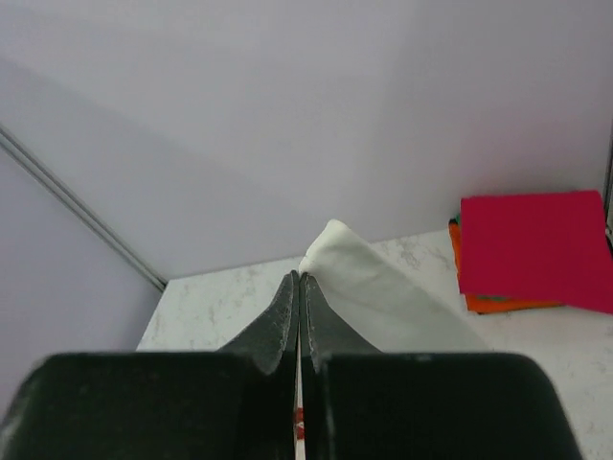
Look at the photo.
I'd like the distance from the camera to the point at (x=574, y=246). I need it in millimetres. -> 617 mm
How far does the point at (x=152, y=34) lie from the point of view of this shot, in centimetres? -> 64.2 cm
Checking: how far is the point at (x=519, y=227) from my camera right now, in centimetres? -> 66.7 cm
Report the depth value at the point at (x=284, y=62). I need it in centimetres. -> 64.7 cm
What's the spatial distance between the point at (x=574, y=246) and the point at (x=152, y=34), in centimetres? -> 80.1 cm
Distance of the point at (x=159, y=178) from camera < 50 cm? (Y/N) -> N
